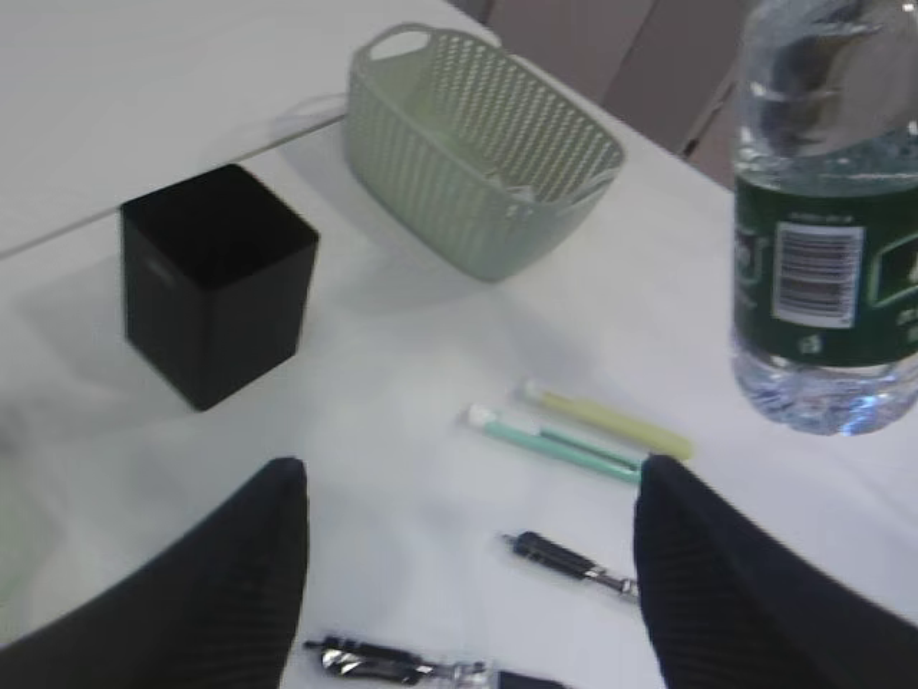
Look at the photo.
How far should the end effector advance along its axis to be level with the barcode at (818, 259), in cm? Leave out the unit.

10.8

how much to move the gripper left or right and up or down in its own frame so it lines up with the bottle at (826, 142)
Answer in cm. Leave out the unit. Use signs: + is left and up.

(-10.2, 4.7)

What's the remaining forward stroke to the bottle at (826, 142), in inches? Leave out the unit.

4.2

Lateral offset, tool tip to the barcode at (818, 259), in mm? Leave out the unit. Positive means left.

-106

